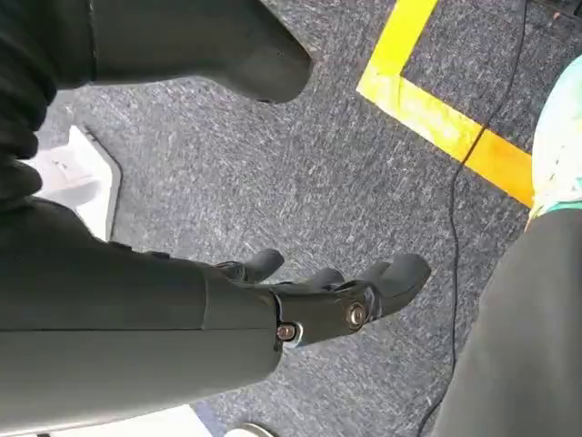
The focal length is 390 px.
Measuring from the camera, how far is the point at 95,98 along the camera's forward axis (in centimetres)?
127.9

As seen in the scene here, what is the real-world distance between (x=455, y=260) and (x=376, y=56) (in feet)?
1.188

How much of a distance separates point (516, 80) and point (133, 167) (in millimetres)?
1058

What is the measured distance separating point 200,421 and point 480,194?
118.7 cm

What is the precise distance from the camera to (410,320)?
0.715 metres

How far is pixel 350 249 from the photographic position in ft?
2.518

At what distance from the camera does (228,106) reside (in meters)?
0.898

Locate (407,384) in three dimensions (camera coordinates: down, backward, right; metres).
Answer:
(0.327, -0.753, 0.230)

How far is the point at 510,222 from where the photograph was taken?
22.09 inches

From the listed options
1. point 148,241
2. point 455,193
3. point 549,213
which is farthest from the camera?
point 148,241

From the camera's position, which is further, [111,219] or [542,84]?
[111,219]

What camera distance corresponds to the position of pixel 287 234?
34.22 inches

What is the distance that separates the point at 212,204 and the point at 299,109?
37.1 cm

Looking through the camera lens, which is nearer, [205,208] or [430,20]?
[430,20]

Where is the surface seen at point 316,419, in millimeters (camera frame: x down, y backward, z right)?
(491, -953, 62)

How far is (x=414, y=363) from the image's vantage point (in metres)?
0.731

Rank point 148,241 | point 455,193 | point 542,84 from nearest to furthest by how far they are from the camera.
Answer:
point 542,84
point 455,193
point 148,241

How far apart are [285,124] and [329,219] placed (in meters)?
0.212

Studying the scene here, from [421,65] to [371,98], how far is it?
0.100 m

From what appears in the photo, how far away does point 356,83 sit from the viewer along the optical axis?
676 mm

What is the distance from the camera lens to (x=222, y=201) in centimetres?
98.9

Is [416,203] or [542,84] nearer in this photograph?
[542,84]

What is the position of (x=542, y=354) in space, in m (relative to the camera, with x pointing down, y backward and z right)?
(0.114, -0.310, 0.210)
